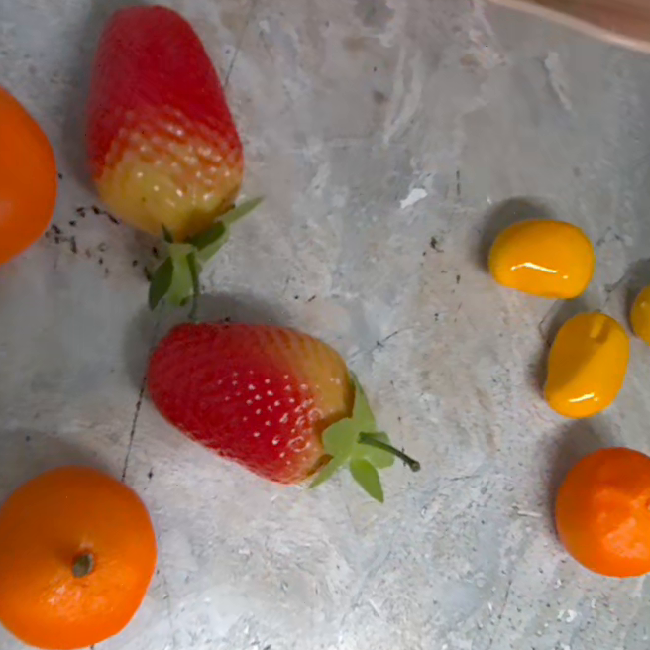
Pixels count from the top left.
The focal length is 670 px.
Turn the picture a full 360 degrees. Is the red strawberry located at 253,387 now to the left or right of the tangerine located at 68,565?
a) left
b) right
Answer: b) right
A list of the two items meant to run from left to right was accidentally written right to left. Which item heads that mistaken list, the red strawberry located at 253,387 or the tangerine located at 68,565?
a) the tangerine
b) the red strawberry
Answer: b) the red strawberry
